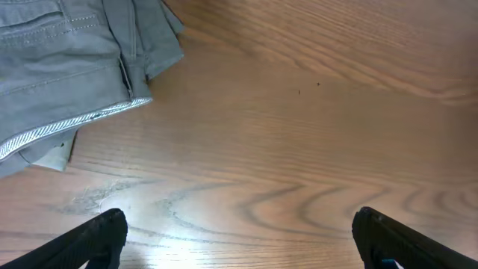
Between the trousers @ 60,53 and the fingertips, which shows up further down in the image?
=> The fingertips.
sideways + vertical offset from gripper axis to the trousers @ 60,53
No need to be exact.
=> Left: 0.17 m / up: 0.04 m.
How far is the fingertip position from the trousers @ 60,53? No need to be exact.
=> 0.24 m.
